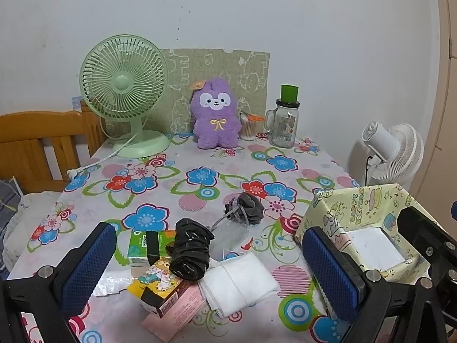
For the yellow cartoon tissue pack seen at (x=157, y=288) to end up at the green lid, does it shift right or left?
right
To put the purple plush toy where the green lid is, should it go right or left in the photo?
right
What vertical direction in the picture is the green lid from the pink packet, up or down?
up
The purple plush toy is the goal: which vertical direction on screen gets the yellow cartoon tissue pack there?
up
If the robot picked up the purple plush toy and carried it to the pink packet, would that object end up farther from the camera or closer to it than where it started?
closer
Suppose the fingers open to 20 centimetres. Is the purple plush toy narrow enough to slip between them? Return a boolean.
true
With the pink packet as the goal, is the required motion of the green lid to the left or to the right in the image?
left
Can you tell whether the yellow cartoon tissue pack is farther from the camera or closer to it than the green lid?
closer
